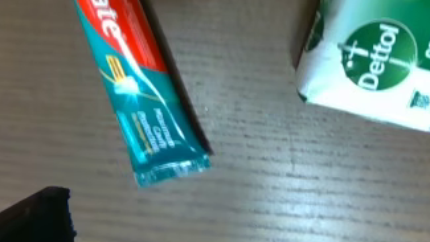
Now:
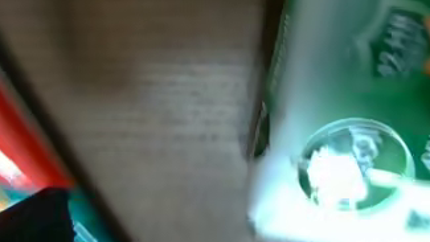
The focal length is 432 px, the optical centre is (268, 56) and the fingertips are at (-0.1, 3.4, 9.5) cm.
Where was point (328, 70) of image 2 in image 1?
out of view
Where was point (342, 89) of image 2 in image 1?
out of view
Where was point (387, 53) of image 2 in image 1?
out of view
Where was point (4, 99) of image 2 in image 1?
out of view
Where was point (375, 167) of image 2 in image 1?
[393, 55]
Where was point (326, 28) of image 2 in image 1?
out of view
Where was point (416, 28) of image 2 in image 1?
out of view
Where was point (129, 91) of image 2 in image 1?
[214, 8]
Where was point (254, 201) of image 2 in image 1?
[307, 79]
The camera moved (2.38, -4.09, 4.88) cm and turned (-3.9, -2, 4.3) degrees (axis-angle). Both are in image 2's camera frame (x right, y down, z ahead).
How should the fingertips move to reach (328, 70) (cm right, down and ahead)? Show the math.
In image 1: out of view, so can't triangulate
Estimated depth ~ 9.5 cm
Right of the camera = (x - centre x) * depth / focal length = (328 - 268) * 9.5 / 432 = 1.3 cm
Down from the camera = (y - centre y) * depth / focal length = (70 - 56) * 9.5 / 432 = 0.3 cm
Offset = (right, down, depth) - fingertips = (1.3, 0.3, 9.5) - (-0.1, 3.4, 9.5) = (1.4, -3.1, 0.0) cm
Between the fingers? no
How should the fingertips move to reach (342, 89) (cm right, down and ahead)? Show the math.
In image 1: out of view, so can't triangulate
Estimated depth ~ 9.6 cm
Right of the camera = (x - centre x) * depth / focal length = (342 - 268) * 9.6 / 432 = 1.6 cm
Down from the camera = (y - centre y) * depth / focal length = (89 - 56) * 9.6 / 432 = 0.7 cm
Offset = (right, down, depth) - fingertips = (1.6, 0.7, 9.6) - (-0.1, 3.4, 9.5) = (1.7, -2.7, 0.1) cm
Between the fingers? no
